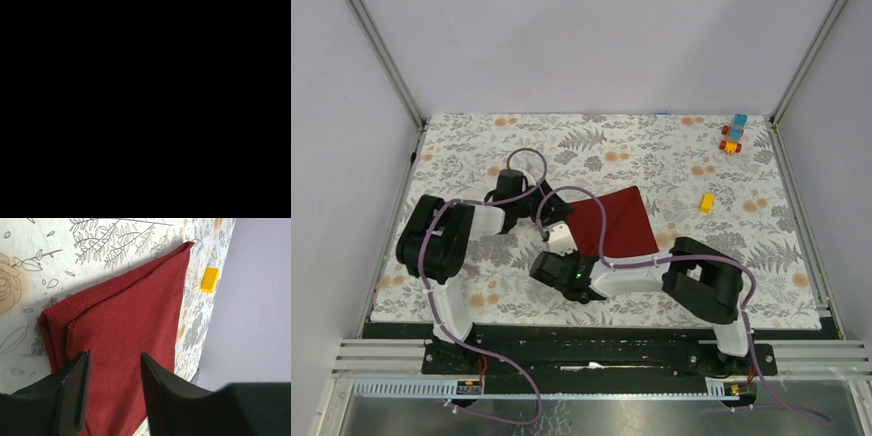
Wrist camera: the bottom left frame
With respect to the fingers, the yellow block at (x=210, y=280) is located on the right.
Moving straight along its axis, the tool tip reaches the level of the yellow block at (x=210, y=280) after 0.28 metres.
